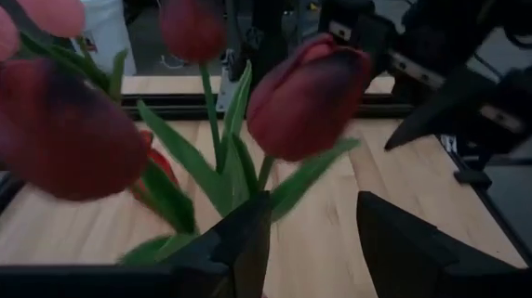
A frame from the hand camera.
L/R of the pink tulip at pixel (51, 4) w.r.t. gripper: Left.
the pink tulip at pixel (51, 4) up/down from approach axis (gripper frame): Up 3 in.
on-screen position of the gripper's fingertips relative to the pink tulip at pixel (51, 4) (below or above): Below.
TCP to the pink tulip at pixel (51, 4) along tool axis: 5 in.
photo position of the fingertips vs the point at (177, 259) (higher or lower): Higher.
